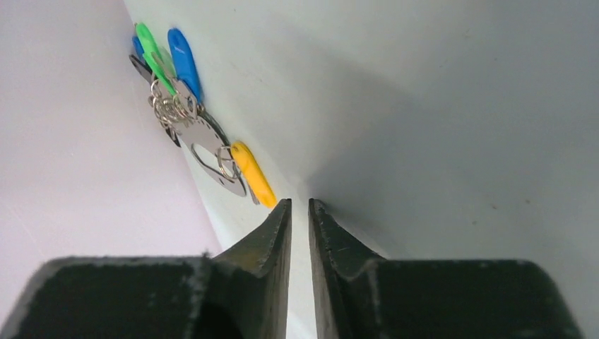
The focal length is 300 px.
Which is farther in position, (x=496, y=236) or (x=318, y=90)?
(x=318, y=90)

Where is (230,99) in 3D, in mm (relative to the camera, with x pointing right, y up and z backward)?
(-39, 39, -166)

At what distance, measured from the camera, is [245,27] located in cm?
11.6

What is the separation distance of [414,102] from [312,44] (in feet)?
0.120

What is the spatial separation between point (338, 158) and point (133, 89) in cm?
27.2

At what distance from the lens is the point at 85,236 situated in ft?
1.266

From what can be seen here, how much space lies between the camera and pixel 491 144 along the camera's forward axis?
6.3 centimetres

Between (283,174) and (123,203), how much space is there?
1.066 ft

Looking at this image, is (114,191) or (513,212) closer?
(513,212)

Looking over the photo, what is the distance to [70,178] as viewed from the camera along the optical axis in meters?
0.317

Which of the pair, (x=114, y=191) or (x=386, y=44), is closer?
(x=386, y=44)

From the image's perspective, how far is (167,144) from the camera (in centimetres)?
37.8

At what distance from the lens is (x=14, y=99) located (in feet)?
0.781

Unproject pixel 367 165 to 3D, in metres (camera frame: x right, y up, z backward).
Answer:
(0.022, 0.002, -0.101)

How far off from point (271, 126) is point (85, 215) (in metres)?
0.339

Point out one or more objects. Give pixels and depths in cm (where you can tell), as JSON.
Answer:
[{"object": "keyring", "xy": [205, 141]}, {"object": "yellow tag", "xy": [255, 174], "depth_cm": 18.5}]

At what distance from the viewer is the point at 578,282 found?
64mm

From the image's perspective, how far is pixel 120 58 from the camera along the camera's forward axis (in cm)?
27.1
